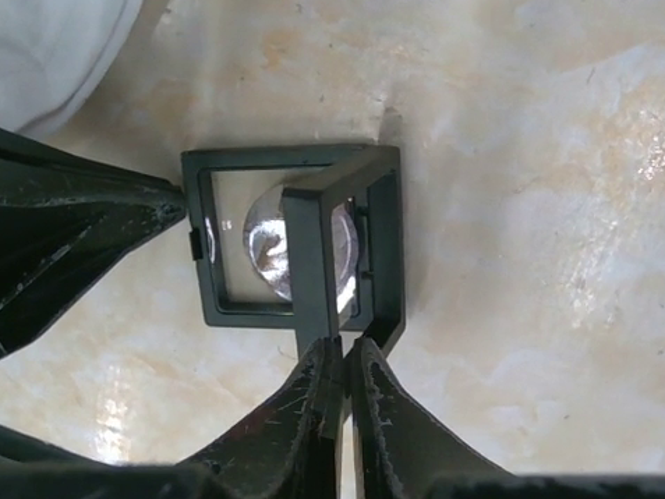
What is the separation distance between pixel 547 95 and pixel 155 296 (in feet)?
0.563

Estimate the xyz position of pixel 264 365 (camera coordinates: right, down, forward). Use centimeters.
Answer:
(-2.8, 4.9, 25.5)

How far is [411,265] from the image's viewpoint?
0.225m

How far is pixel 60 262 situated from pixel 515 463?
0.189 metres

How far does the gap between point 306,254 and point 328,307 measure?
15 millimetres

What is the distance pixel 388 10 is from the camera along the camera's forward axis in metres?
0.199

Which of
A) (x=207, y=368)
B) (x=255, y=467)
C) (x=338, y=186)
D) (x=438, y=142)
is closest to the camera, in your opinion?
(x=255, y=467)

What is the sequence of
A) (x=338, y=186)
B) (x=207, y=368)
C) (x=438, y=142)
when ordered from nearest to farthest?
(x=338, y=186)
(x=438, y=142)
(x=207, y=368)

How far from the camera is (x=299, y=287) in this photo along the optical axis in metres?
0.159

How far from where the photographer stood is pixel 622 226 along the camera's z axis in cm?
20.3

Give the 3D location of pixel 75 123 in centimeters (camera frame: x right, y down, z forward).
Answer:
(-9.9, -4.9, 23.9)

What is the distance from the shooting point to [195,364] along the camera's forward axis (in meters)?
0.262

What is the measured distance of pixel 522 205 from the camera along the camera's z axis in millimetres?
209

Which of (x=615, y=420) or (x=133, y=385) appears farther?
(x=133, y=385)

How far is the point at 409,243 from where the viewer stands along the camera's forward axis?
22.3 centimetres

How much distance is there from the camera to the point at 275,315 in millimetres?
240

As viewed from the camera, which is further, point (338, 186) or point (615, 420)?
point (615, 420)

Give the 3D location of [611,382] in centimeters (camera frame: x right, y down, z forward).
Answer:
(10.6, 5.0, 22.1)

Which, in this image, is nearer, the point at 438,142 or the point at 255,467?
the point at 255,467

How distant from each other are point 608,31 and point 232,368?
190 mm

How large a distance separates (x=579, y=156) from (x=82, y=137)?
7.28 inches

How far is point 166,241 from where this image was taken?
247mm

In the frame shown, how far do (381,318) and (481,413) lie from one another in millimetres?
60
